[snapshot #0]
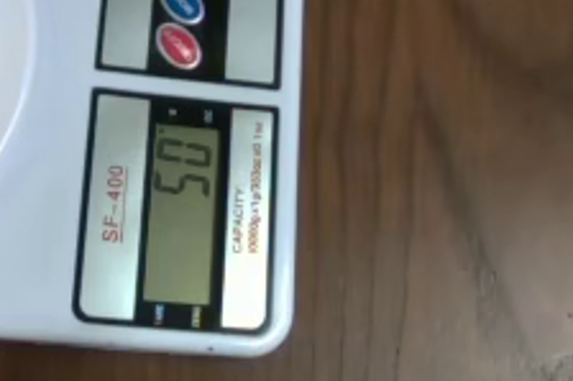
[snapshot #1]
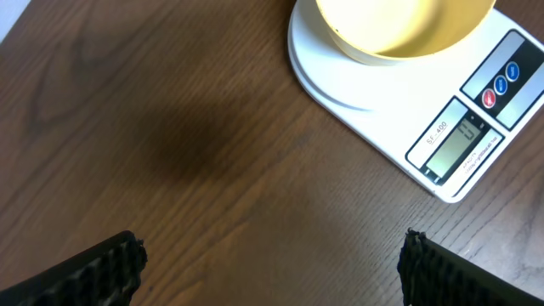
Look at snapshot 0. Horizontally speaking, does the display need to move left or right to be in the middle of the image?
right
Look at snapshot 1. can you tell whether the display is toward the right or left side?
right
